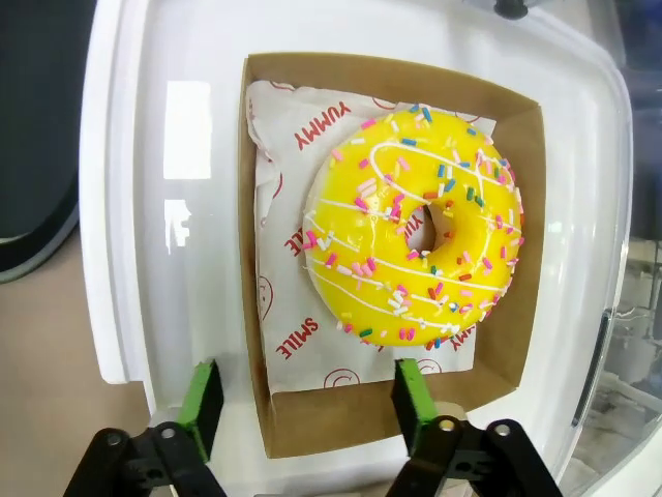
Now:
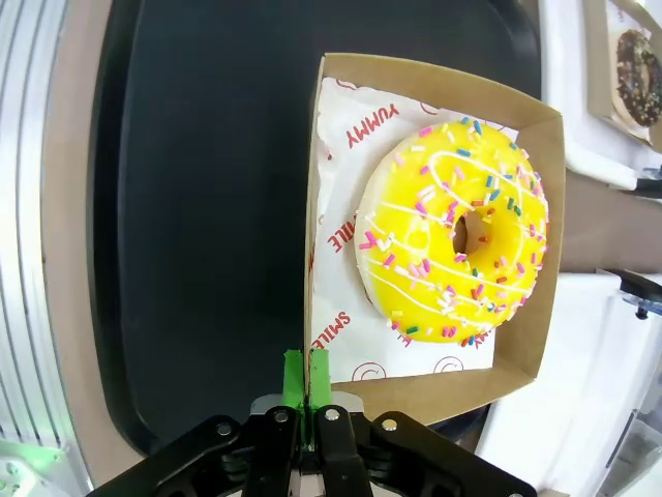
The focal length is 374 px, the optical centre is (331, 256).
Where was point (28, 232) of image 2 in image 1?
out of view
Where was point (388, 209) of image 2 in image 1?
moved
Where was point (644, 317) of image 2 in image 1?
[517, 8]
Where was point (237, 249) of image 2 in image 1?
out of view
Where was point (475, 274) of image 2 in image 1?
moved
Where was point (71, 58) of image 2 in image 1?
out of view
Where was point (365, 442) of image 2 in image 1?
on the gripper
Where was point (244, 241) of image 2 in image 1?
out of view
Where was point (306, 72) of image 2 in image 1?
out of view
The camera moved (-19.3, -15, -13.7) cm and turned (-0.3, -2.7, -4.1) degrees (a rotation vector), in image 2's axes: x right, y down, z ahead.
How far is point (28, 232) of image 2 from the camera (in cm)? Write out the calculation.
In image 1: out of view, so can't triangulate
Estimated depth ≈ 24.2 cm
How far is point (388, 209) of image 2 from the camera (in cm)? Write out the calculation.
In image 1: it moved, so can't triangulate
Estimated depth ≈ 12.3 cm
